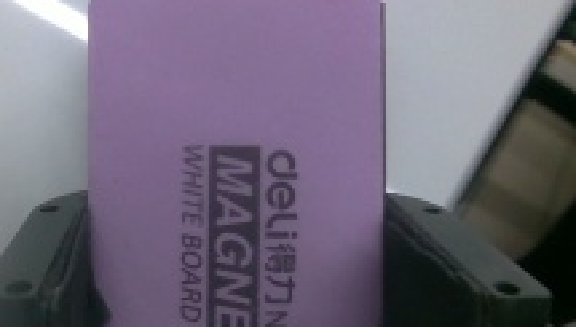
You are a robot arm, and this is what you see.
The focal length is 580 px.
Q1. The spot at pixel x=151, y=261 and the spot at pixel x=456, y=17: which one is nearer to the camera?
A1. spot at pixel x=151, y=261

Q2. Looking at this photo, what's the depth of the spot at pixel x=563, y=296 (centimetres)?
A2. 136

Q3. Let me know the depth of the purple rectangular foam whiteboard eraser at x=237, y=213. (Unit: centimetres)
A3. 9

Q4. Seen from the camera, which is farther off, the spot at pixel x=108, y=266 or the spot at pixel x=44, y=116?
A4. spot at pixel x=44, y=116

Q5. Roughly how far is the spot at pixel x=456, y=17 from the purple rectangular foam whiteboard eraser at x=237, y=213 in the actual scene (centimetres)?
A5. 8

